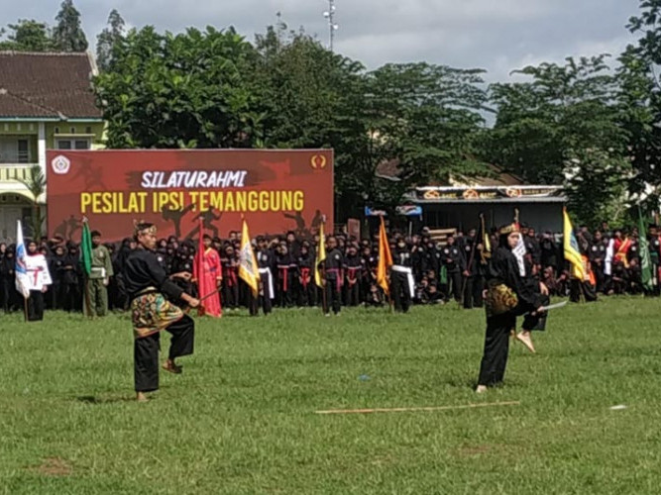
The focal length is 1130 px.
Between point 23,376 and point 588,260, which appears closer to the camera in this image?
point 23,376

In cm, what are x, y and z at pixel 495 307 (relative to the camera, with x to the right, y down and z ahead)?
(178, 64, 1213)

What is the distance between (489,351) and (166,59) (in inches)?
1250

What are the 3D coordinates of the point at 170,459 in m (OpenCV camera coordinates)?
(-1.25, 1.67, 8.87)

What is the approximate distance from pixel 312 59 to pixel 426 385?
3726 centimetres

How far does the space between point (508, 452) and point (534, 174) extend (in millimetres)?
39102

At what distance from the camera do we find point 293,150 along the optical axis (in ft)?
93.1

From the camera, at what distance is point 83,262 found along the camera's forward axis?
24.8 m

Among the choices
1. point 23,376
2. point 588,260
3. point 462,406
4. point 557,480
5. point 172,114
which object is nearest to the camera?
point 557,480

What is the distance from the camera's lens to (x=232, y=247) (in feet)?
85.9

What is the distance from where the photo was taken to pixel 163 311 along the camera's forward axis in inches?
466

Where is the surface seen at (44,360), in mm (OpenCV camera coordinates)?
(-4088, 1620, 16108)

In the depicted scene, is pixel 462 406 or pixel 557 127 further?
pixel 557 127

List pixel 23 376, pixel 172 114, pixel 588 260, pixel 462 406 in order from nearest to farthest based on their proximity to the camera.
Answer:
pixel 462 406 → pixel 23 376 → pixel 588 260 → pixel 172 114

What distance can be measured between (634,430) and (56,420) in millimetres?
5366

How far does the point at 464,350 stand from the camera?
16235 millimetres

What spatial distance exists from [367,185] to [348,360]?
2513 centimetres

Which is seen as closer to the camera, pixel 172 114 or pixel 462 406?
pixel 462 406

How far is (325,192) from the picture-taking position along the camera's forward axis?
28312mm

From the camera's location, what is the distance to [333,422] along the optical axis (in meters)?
10.4

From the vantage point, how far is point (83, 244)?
24810mm

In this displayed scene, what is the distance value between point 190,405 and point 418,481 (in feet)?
13.9

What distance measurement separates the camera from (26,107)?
163 feet
